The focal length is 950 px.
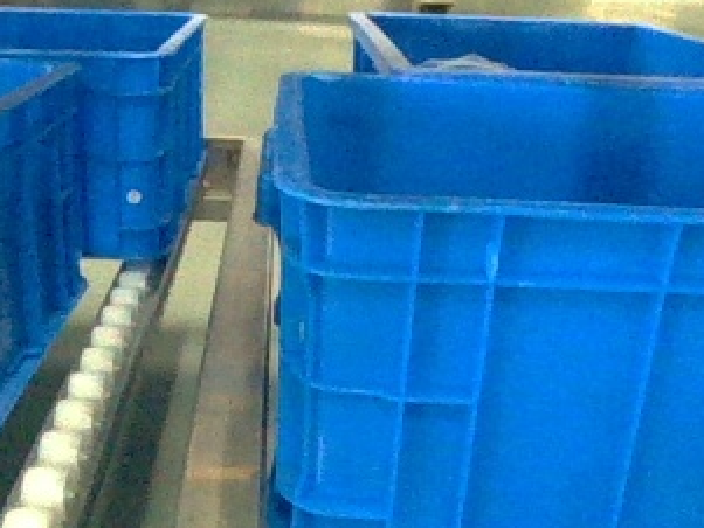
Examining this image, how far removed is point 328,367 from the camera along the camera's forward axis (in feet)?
1.158

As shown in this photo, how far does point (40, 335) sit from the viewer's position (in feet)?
1.888

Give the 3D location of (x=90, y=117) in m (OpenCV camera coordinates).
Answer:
(-0.194, -0.108, 0.698)

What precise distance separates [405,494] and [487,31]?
74.6cm

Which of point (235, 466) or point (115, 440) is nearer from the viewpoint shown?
point (235, 466)

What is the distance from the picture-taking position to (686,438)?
1.201 feet

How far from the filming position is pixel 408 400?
1.159 feet

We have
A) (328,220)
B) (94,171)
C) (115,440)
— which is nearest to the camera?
(328,220)

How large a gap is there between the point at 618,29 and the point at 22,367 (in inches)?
30.31

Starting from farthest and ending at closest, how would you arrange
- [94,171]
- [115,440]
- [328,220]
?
[94,171], [115,440], [328,220]

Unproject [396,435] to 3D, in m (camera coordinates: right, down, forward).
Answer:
(0.016, 0.066, 0.358)

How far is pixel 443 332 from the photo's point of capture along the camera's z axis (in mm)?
346

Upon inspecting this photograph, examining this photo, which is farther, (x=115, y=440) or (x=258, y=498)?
(x=115, y=440)

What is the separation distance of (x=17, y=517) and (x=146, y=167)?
35.0cm

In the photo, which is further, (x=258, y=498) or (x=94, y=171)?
(x=94, y=171)

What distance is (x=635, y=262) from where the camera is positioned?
0.339 m

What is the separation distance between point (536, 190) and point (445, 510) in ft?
1.166

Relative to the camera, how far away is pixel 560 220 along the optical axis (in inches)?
13.07

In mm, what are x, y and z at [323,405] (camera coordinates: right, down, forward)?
(-11, 54, 359)

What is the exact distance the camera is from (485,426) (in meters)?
0.361

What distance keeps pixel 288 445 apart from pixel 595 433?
0.399 ft

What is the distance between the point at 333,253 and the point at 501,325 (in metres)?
0.068

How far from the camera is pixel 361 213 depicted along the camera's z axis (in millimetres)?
327
